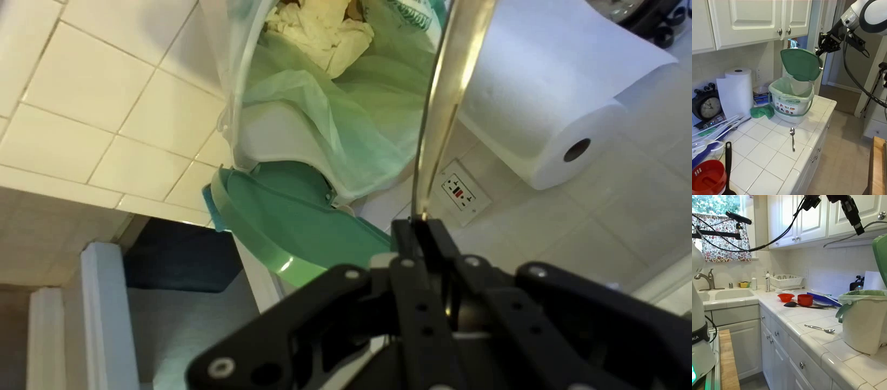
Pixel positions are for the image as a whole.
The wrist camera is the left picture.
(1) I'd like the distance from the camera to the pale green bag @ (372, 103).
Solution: About 52.2 cm.
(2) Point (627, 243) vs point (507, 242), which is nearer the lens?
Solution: Closer: point (627, 243)
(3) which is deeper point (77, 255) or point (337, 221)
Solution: It would be point (77, 255).
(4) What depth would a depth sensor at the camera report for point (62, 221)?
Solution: Its depth is about 184.8 cm.
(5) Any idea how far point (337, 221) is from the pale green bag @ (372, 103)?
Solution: About 18.4 cm.
